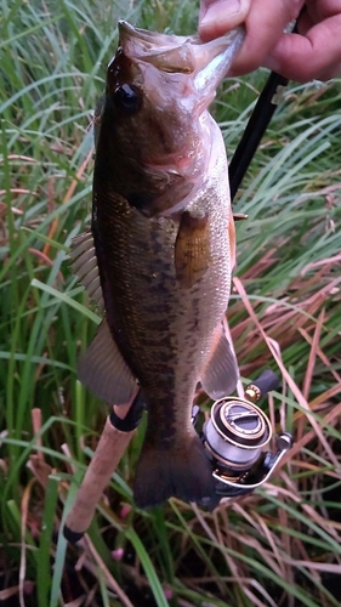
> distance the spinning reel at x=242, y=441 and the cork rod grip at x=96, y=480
My estimate is 12.3 centimeters.
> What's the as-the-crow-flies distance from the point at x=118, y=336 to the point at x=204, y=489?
Around 14.8 centimeters.
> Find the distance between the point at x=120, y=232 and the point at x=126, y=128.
About 6.9 centimeters, straight-line.
